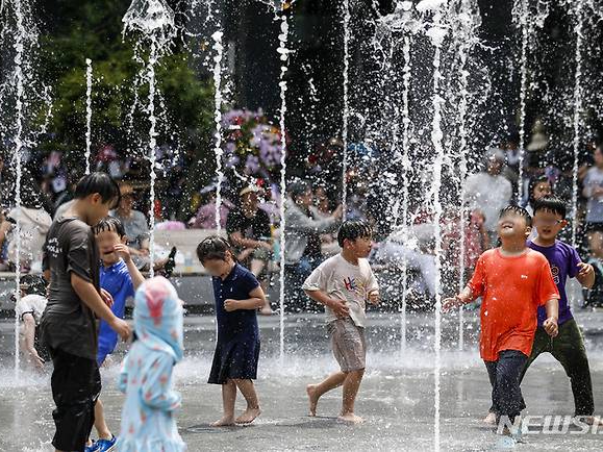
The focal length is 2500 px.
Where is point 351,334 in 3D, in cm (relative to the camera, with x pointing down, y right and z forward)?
(63, 29, 1442)

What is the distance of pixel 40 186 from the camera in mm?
32397

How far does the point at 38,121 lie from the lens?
34380 mm

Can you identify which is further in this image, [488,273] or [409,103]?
[409,103]

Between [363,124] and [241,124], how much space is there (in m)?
3.06

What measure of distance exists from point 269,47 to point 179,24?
1.44m

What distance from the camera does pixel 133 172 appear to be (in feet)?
107

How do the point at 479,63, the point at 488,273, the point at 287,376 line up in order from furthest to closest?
1. the point at 479,63
2. the point at 287,376
3. the point at 488,273

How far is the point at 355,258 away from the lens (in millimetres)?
14744

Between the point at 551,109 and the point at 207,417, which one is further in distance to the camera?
the point at 551,109

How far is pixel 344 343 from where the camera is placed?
14.4 meters

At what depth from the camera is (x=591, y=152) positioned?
124ft

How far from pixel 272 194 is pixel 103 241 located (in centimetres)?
1879

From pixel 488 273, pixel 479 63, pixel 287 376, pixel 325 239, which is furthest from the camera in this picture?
pixel 479 63

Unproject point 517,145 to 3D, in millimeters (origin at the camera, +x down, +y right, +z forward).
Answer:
(-1137, 3037, 35298)

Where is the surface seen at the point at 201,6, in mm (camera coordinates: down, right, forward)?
(-3002, -1369, 34299)

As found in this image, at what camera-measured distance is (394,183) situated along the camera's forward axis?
3156cm

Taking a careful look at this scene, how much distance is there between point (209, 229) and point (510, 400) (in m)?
16.7

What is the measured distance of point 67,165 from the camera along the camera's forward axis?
33814 millimetres

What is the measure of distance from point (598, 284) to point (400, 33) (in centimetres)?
683

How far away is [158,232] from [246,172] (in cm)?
381

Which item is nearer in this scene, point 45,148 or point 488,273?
point 488,273

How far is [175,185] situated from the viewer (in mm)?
32316
